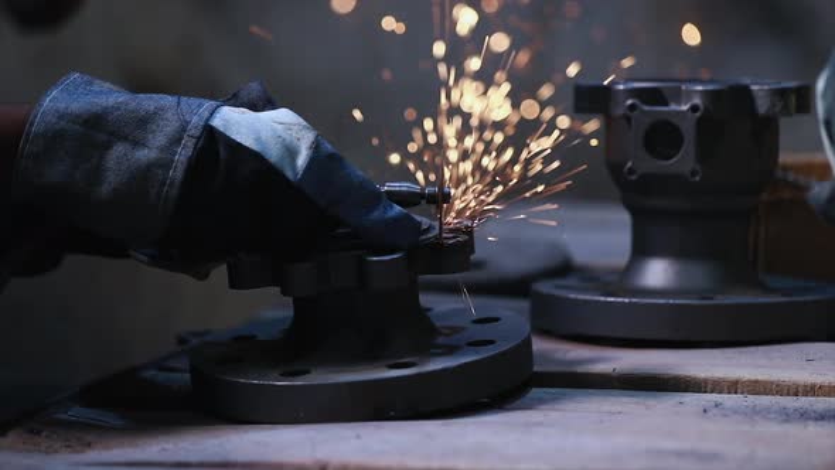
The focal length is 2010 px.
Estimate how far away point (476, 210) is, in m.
1.618
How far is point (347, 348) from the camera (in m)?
1.503
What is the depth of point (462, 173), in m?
1.741
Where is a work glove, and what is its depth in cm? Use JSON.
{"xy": [193, 176], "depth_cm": 146.3}
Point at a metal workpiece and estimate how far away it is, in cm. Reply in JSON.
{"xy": [363, 340], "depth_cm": 150.9}
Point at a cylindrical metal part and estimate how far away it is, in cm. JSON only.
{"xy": [413, 194], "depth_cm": 155.8}
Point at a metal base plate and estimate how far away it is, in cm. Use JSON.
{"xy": [365, 384], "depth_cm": 144.2}
